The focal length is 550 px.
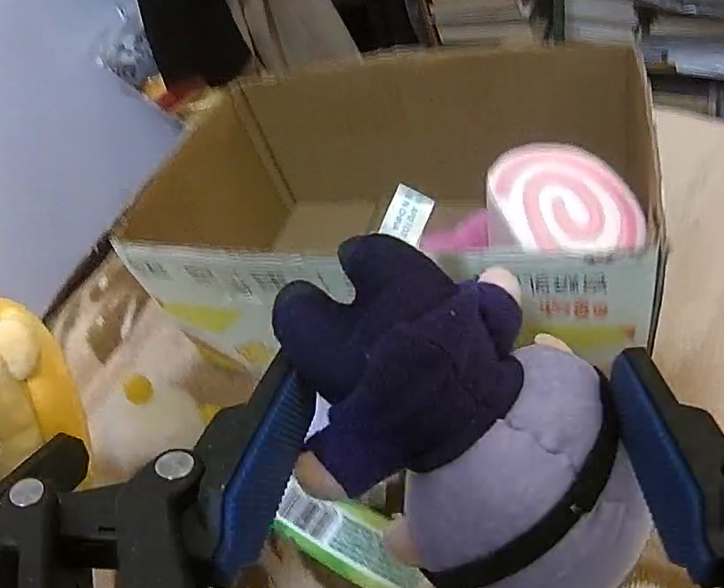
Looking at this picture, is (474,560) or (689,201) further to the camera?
(689,201)

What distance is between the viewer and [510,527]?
9.4 centimetres

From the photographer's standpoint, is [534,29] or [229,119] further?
[534,29]

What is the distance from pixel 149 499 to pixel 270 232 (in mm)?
316

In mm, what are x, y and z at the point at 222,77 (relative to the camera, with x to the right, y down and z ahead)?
(-292, -419, 1011)

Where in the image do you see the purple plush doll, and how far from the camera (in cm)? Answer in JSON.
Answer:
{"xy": [467, 425], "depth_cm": 10.1}

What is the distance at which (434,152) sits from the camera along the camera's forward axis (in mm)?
318

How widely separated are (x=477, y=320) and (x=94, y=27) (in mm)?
1221

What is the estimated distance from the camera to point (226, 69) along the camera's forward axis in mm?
1000

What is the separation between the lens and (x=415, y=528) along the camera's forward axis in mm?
106

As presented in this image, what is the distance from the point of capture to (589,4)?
81.6 cm

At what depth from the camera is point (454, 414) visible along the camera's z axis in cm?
10.0

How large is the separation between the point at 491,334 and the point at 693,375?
0.181 m

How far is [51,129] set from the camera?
1009 millimetres

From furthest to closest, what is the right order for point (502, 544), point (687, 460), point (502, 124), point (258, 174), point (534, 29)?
point (534, 29) > point (258, 174) > point (502, 124) > point (502, 544) > point (687, 460)

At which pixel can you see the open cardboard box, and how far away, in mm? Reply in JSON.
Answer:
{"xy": [378, 124], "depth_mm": 314}

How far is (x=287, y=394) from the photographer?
10.4 cm

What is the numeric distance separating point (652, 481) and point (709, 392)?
18.0 cm

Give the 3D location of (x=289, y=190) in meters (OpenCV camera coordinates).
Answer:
(-0.054, -0.073, 0.389)
